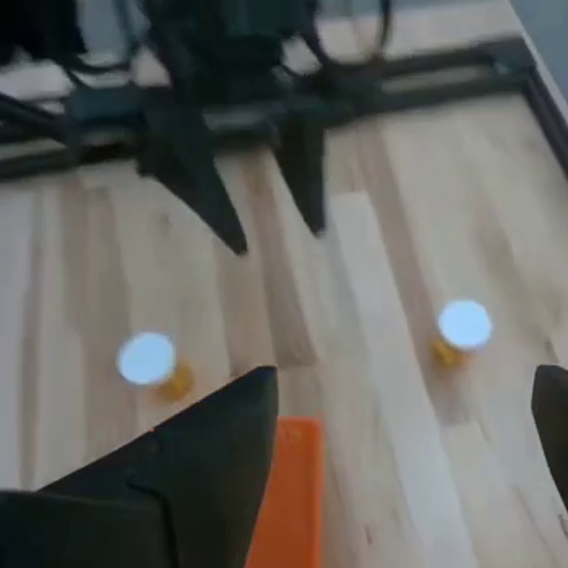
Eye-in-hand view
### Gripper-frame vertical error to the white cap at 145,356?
142 millimeters down

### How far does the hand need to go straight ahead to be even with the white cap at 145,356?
289 millimeters

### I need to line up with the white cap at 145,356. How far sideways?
184 millimeters to the left

